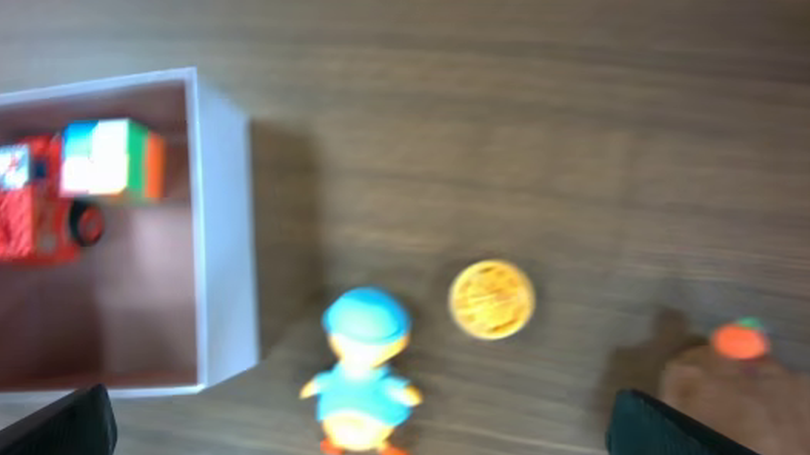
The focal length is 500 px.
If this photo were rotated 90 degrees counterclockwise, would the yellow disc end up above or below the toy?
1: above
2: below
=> 1: above
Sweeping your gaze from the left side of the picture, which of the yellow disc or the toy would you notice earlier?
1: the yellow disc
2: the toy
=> 2: the toy
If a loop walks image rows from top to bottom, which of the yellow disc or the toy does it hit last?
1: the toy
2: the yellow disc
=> 1: the toy
